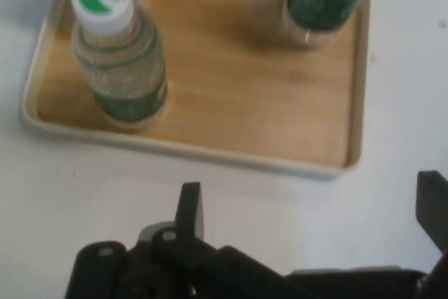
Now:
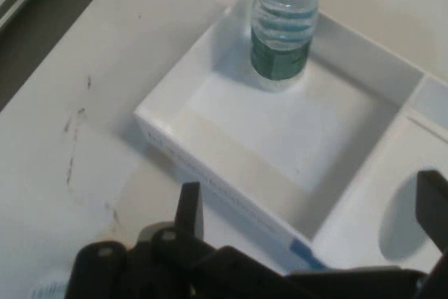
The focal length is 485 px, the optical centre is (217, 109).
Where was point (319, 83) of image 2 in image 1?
out of view
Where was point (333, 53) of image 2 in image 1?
out of view
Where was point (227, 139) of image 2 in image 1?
out of view
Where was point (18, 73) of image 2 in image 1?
out of view
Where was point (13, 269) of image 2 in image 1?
out of view
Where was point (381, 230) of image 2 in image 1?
out of view
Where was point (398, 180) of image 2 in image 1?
out of view
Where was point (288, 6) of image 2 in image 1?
out of view
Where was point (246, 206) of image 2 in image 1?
out of view
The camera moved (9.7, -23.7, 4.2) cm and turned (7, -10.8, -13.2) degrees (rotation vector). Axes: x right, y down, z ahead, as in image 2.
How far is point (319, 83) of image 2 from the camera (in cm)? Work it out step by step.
In image 1: out of view, so can't triangulate
Depth by eye ≈ 53.7 cm
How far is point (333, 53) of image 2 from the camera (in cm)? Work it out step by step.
In image 1: out of view, so can't triangulate
Depth by eye ≈ 53.1 cm
